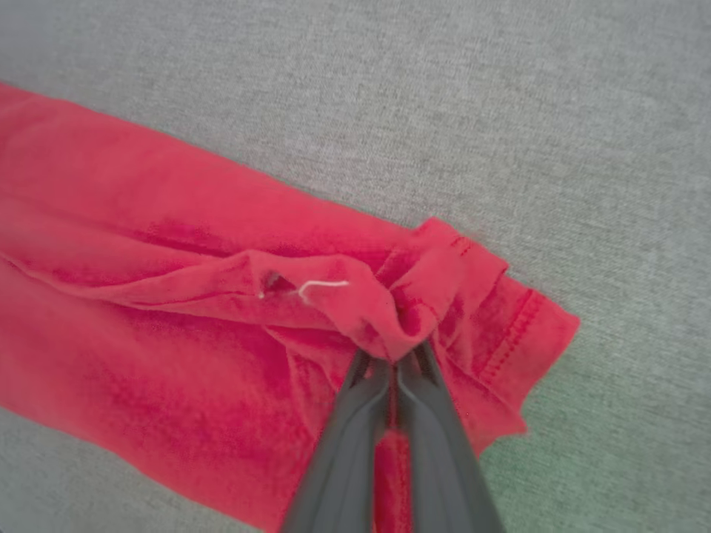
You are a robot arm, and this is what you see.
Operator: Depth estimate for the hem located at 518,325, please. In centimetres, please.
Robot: 11.0
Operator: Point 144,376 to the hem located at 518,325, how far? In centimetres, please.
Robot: 13.1
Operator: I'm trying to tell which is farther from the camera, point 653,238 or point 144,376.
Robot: point 144,376
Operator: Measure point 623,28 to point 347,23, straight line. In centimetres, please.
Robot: 11.4
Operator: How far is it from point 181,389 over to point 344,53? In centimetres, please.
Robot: 14.8
